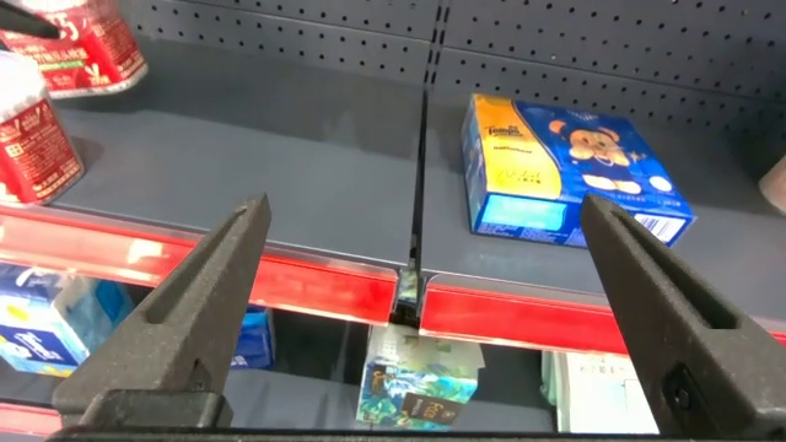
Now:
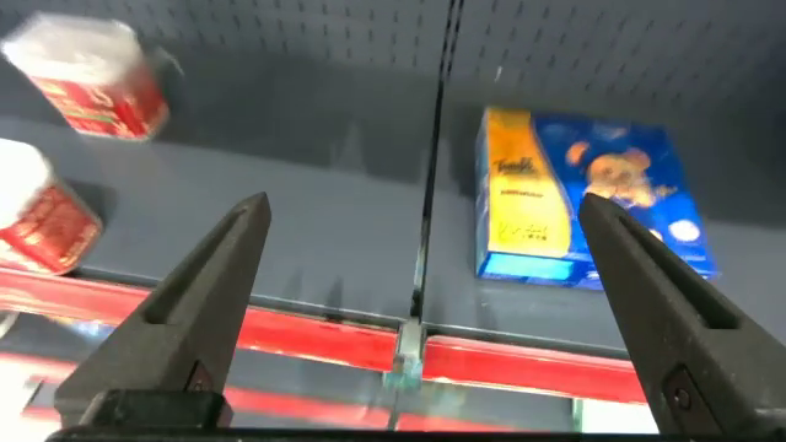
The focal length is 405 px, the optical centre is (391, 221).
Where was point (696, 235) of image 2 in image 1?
[670, 187]
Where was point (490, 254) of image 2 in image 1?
[488, 196]
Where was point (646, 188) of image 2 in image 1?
[620, 153]
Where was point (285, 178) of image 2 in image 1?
[280, 146]
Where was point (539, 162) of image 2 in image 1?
[525, 130]
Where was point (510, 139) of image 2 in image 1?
[496, 112]
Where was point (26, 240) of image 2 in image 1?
[6, 148]
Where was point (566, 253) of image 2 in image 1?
[559, 195]
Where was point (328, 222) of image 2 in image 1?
[323, 182]
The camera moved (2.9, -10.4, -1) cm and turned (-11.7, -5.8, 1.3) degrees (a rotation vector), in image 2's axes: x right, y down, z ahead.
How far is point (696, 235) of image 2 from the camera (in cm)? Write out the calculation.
In image 1: (670, 187)
Lens distortion: small
With the camera's turn undone = (670, 187) rotated by (11.7, 5.8, -1.3) degrees = (748, 87)
Parallax in y = 87 - 235 = -148 px
Pixels from centre = 87 - 221 = -134 px
Depth = (focal length · move down - pixels from centre · move ahead) / parallax = (405 · (-10.4) - (-134) · (-1)) / (-148) = (-4212 - 134) / (-148) = -4346 / (-148) = 29.4 cm
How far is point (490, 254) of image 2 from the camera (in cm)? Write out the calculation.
In image 1: (488, 196)
Lens distortion: small
With the camera's turn undone = (488, 196) rotated by (11.7, 5.8, -1.3) degrees = (535, 106)
Parallax in y = 106 - 254 = -148 px
Pixels from centre = 106 - 221 = -115 px
Depth = (focal length · move down - pixels from centre · move ahead) / parallax = (405 · (-10.4) - (-115) · (-1)) / (-148) = (-4212 - 115) / (-148) = -4327 / (-148) = 29.2 cm
